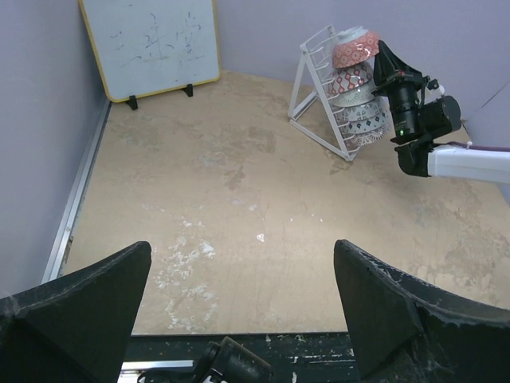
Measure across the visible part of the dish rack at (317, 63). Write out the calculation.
Real span ≈ 26.4 cm
Opposite edges: (306, 40), (327, 148)
Span in the image = √((327 − 306)² + (148 − 40)²) = 110 px
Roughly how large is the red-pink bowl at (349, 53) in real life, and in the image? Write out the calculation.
Real span ≈ 10.0 cm
Opposite edges: (332, 60), (378, 41)
Span in the image = √((378 − 332)² + (60 − 41)²) = 50 px
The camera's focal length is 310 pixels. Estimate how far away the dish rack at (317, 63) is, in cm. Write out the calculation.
Depth = focal length × real span / span in the image = 310 × 26.4 / 110 = 74.4 cm
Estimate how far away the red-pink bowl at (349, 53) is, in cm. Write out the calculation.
Depth = focal length × real span / span in the image = 310 × 10.0 / 50 = 62.0 cm
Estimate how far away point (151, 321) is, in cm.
49.3
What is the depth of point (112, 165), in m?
0.625
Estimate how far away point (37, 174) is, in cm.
46.4
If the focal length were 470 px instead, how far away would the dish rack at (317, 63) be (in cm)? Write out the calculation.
Depth = focal length × real span / span in the image = 470 × 26.4 / 110 = 112.8 cm
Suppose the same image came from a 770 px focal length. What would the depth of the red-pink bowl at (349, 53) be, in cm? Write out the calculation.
Depth = focal length × real span / span in the image = 770 × 10.0 / 50 = 154.0 cm
